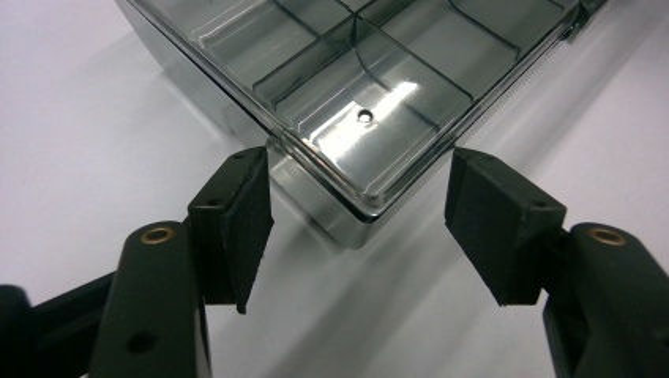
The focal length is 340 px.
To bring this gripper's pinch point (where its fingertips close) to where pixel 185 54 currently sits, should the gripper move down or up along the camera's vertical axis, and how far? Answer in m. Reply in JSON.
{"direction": "up", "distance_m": 0.040}

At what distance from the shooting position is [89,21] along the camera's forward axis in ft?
0.531

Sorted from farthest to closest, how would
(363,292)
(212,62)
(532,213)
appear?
(363,292)
(212,62)
(532,213)

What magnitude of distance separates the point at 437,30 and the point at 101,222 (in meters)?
0.162

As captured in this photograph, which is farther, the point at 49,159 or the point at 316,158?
the point at 49,159

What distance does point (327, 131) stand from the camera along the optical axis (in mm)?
138

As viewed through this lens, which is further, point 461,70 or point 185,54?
point 461,70

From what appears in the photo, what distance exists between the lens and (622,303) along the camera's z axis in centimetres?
4.8

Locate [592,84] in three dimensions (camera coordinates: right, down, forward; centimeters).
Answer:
(11.3, -4.6, 14.9)

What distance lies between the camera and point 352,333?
0.359 ft

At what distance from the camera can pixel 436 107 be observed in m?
0.142

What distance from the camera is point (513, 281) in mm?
68

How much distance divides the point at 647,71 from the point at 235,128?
18.0 cm

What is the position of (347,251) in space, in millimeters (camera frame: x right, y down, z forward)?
(5, 22, 120)

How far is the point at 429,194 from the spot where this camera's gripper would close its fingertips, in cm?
3.1

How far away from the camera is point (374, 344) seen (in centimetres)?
10.8

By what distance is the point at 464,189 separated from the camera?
0.274ft

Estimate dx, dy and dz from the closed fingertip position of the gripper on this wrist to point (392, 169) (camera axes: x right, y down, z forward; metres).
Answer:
(0.012, -0.010, 0.020)

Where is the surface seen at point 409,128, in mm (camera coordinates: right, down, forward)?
(30, -25, 139)

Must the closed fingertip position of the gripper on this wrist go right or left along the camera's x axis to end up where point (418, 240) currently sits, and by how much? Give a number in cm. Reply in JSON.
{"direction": "right", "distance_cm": 2.0}

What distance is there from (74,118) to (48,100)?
0.017m

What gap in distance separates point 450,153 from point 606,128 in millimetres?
68

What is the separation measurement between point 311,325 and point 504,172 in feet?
0.243

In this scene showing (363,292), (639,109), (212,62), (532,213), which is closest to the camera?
(532,213)

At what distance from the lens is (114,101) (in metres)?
0.144

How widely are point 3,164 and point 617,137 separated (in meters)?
0.244

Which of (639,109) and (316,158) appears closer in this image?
(316,158)
